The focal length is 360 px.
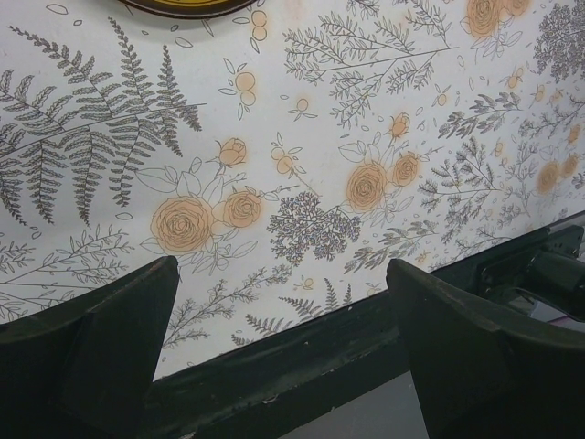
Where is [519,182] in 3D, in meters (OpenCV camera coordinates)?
(0.253, -0.044, 0.382)

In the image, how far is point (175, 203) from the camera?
0.226 metres

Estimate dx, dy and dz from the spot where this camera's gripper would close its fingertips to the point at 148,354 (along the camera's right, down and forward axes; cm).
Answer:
(-4.4, 2.6, -3.1)

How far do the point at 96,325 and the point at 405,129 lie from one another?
0.876 feet

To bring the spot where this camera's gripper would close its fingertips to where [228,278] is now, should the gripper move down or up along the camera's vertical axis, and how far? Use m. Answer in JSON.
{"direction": "down", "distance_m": 0.022}

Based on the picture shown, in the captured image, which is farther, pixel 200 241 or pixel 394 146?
pixel 394 146

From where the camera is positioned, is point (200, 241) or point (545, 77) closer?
point (200, 241)

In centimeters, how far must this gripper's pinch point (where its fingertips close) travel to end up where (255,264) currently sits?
12.0

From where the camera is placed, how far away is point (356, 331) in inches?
13.53

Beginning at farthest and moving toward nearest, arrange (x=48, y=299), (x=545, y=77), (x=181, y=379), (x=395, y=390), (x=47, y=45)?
1. (x=395, y=390)
2. (x=545, y=77)
3. (x=181, y=379)
4. (x=48, y=299)
5. (x=47, y=45)

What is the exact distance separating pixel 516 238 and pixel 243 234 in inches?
13.51

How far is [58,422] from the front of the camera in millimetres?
74

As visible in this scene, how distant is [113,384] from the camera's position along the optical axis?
0.311ft

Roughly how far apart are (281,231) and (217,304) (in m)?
0.071

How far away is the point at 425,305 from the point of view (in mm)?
111

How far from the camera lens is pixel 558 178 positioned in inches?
16.31

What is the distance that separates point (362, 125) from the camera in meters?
0.269

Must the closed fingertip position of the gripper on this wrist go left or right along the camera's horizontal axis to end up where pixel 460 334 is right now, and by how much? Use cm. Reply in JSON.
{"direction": "right", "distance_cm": 4.6}

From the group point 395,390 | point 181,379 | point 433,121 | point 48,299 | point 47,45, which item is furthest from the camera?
point 395,390

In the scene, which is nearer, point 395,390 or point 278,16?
point 278,16

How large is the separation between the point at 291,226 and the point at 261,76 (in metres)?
0.107

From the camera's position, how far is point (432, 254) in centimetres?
35.6

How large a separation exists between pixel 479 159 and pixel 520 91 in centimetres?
7.3

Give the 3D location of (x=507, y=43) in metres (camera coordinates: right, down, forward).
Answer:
(0.193, -0.156, 0.308)

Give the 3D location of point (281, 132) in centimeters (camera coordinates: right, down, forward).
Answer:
(-0.2, -6.1, 24.2)

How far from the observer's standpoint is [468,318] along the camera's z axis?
85mm

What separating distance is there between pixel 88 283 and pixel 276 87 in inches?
6.67
